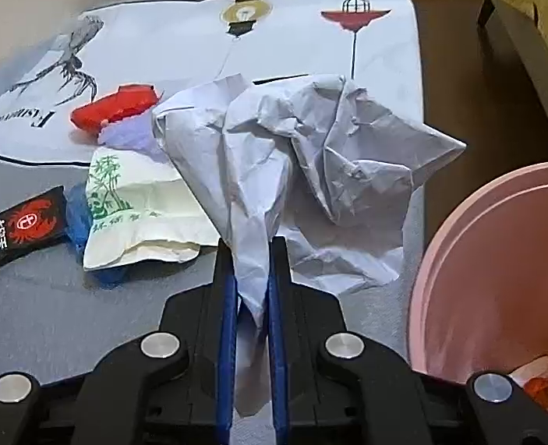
Estimate the camera's range to the surface at (271, 111). Use cm. A rough figure will do. 13 centimeters
Estimate the camera's range to the surface at (483, 216). Use cm. A rough figure will do. 29 centimeters
Estimate the camera's range to the surface at (148, 200). Use cm. A rough figure will do. 31 centimeters
Estimate the camera's range to the surface at (2, 63). Use cm. A rough figure will do. 50 centimeters
Estimate the camera's range to the surface at (84, 436). Use cm. A rough figure will do. 6 centimeters
